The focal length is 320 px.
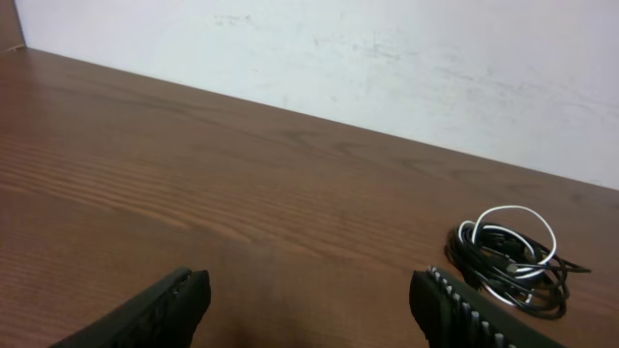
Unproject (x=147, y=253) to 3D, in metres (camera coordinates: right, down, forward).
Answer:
(-0.147, 0.071, 0.278)

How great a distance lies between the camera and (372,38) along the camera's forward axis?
0.533 meters

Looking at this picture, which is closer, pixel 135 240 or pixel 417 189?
pixel 135 240

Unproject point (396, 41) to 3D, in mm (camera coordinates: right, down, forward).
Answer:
(143, -228, 534)

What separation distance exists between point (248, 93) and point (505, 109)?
0.485 metres

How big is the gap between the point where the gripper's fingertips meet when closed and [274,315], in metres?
0.184

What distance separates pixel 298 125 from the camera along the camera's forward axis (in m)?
0.564

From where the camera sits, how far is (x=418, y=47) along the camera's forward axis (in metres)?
0.537

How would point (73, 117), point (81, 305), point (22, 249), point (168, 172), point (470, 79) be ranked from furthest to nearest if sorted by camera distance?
point (470, 79)
point (73, 117)
point (168, 172)
point (22, 249)
point (81, 305)

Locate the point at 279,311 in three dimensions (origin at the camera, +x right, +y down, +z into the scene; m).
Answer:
(-0.028, 0.115, 0.262)

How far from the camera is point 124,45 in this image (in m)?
0.571

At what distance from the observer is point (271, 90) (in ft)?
1.952

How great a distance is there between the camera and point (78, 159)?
0.361m

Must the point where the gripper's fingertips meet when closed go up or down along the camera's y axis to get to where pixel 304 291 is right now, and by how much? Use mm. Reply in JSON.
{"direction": "down", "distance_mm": 72}

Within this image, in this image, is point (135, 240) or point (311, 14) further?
point (311, 14)

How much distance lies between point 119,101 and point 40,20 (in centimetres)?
25.2

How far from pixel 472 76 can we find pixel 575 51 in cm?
16.6

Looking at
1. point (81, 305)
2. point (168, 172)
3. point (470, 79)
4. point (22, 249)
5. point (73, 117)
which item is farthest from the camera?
point (470, 79)

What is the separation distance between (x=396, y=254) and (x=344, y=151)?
220 mm

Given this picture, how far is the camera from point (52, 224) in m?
0.281

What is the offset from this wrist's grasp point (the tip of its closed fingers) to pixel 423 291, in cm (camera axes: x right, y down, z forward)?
(3.5, 0.2, 0.0)

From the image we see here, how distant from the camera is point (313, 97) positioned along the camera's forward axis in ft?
1.954

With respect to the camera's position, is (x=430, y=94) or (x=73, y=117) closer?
(x=73, y=117)

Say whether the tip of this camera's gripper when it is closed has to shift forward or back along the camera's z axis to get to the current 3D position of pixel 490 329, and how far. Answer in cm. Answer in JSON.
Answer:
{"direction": "back", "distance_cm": 3.2}

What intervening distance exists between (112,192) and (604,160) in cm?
85.2

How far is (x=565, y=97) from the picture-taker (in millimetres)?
564

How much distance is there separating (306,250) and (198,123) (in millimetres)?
288
